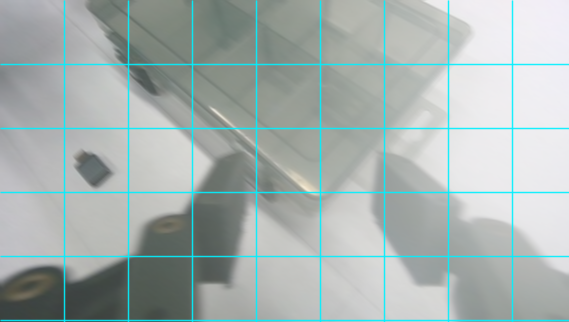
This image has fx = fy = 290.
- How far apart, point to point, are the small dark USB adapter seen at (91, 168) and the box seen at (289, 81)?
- 14.3 cm
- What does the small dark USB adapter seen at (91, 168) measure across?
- 1.5 cm
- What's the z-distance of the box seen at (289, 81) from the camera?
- 20.6 cm
